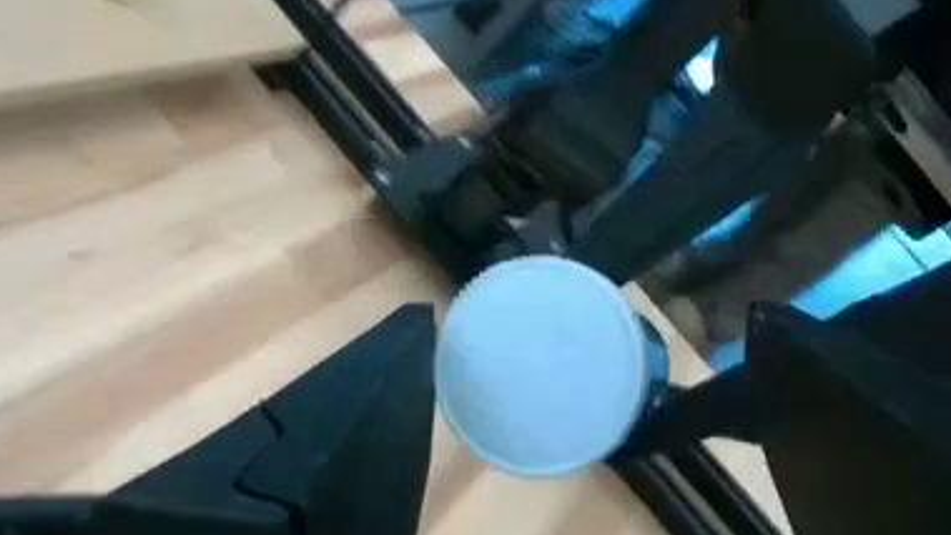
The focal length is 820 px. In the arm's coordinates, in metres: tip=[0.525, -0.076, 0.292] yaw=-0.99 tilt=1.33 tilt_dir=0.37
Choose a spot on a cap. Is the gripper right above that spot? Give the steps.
Cap: at (540, 340)
Spot straight below the gripper: below the picture
Error right in the picture: about -0.012 m
Error up in the picture: about -0.009 m, ignoring height (the point only appears above the landing spot because of the viewpoint)
Picture right, in the arm's axes = (cos(yaw), sin(yaw)) = (cos(-0.99), sin(-0.99)) = (0.549, -0.836)
Picture up, in the arm's axes = (-sin(yaw), cos(yaw)) = (0.836, 0.549)
Move = error right * picture right + error up * picture up = -0.012 * (0.549, -0.836) + (-0.009) * (0.836, 0.549) = (-0.014, 0.005) m
Target = tip + move = (0.525, -0.076) + (-0.014, 0.005) = (0.511, -0.071) m
Distance to move = sqrt((-0.014)^2 + 0.005^2) = 0.015 m
Lined up (within 0.02 m)? 0.015 < 0.02, so yes
